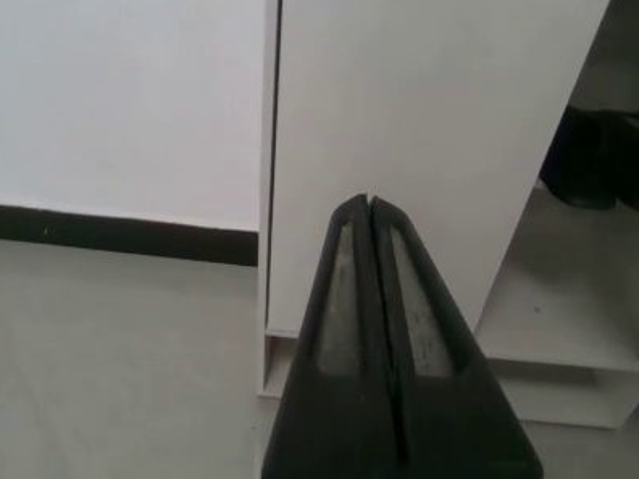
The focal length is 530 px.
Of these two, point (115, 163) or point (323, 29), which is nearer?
point (323, 29)

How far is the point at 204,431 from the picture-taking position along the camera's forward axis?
2.230 ft

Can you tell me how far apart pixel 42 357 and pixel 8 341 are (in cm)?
6.1

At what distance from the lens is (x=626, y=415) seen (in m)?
0.696

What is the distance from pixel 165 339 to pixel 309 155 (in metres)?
0.439

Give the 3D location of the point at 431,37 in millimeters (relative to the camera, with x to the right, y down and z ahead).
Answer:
(85, -153, 399)

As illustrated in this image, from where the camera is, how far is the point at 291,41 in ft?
1.311

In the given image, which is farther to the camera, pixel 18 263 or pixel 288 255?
pixel 18 263

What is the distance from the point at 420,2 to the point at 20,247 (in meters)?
0.781

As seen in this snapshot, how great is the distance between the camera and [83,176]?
2.668ft

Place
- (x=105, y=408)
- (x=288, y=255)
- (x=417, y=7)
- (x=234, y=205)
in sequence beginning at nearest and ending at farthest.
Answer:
(x=417, y=7) → (x=288, y=255) → (x=105, y=408) → (x=234, y=205)

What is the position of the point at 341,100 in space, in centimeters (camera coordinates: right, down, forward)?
(1.7, -11.3, 43.1)

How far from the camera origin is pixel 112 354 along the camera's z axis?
749mm

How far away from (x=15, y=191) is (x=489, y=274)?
0.726 meters

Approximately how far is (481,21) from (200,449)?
570 mm

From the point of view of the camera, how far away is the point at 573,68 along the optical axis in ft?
1.351

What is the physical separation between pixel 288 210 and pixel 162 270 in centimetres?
44.3

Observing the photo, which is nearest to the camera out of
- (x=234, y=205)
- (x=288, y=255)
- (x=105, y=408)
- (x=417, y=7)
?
(x=417, y=7)

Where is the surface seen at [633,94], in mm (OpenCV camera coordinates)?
(418, -194, 696)

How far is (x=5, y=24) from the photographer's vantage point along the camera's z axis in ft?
2.229

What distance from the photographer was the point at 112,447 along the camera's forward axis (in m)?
0.650

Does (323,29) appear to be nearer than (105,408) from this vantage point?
Yes

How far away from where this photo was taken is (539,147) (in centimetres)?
46.0
